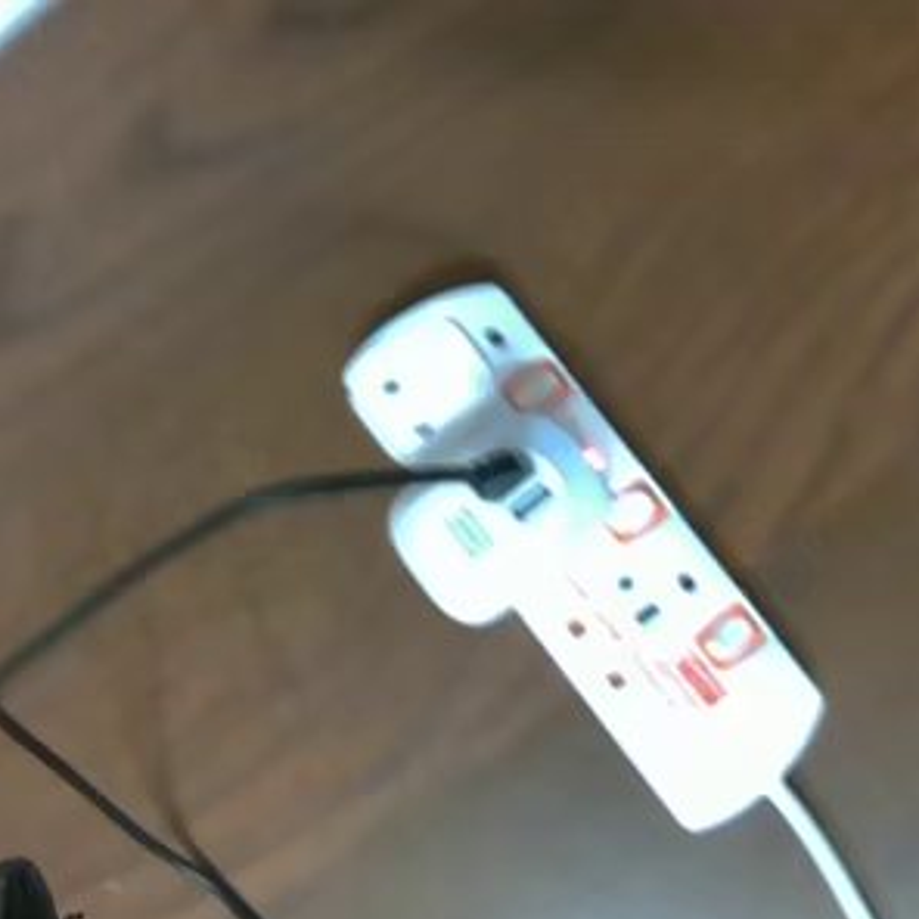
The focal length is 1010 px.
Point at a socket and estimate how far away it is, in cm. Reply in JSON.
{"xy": [588, 560], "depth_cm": 34.9}
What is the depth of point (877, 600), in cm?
36.0
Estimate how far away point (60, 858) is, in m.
0.40
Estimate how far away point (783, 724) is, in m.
0.34
